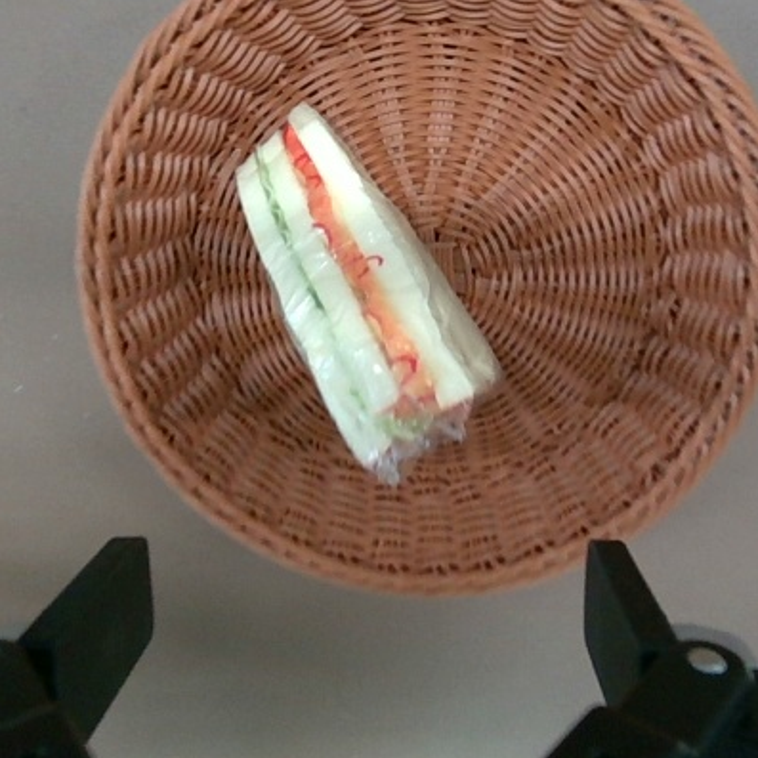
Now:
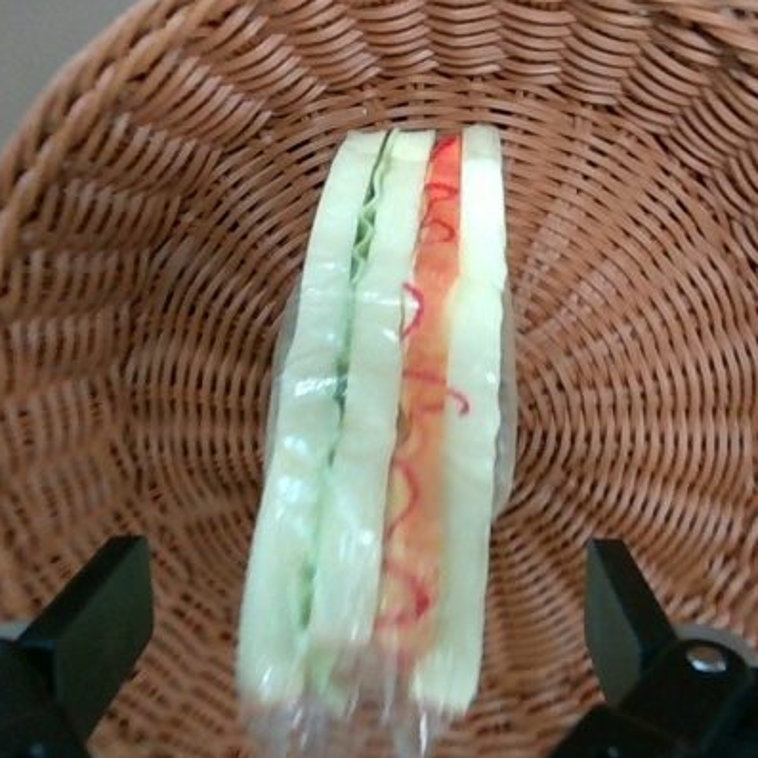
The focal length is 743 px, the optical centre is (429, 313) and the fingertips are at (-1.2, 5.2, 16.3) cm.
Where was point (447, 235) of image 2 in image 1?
[317, 181]
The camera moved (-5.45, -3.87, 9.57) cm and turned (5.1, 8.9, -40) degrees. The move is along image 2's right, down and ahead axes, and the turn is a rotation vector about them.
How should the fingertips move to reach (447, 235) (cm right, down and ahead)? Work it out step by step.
Match in image 1: (317, 181)
Lens distortion: small
With the camera's turn undone = (317, 181) rotated by (-5.1, -8.9, 40) degrees = (299, 161)
Disparity in x = 299 − 447 = -148 px
Pixels from centre = 299 − 429 = -130 px
Depth = (focal length × move right − pixels from centre × move ahead) ÷ disparity = (743 × (-5.45) − (-130) × 9.57) ÷ (-148) = (-4049.35 − (-1244.1)) ÷ (-148) = -2805.25 ÷ (-148) = 19.0 cm
Right of the camera = (x − centre x) × depth ÷ focal length = (447 − 429) × 19.0 ÷ 743 = 0.5 cm
Down from the camera = (y − centre y) × depth ÷ focal length = (235 − 313) × 19.0 ÷ 743 = -2.0 cm
Offset = (right, down, depth) − fingertips = (0.5, -2.0, 19.0) − (-1.2, 5.2, 16.3) = (1.7, -7.2, 2.7) cm
If I closed now, would that point be between the fingertips? no
